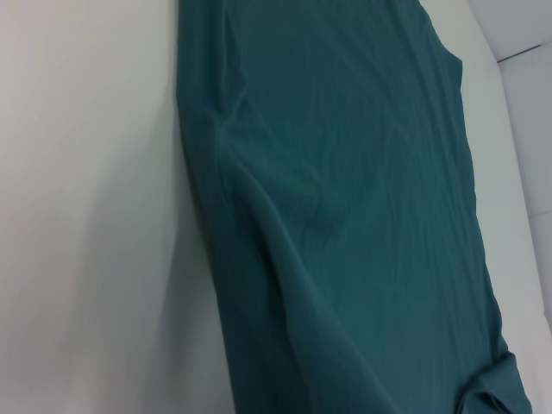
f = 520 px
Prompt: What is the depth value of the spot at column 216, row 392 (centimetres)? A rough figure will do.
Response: 22

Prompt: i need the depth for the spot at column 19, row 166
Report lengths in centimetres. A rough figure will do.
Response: 17

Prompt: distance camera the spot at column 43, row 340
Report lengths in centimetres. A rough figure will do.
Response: 16

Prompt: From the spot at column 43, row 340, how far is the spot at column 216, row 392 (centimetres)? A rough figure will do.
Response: 8

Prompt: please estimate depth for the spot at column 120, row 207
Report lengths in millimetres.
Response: 202

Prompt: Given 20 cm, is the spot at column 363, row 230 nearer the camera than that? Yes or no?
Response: no

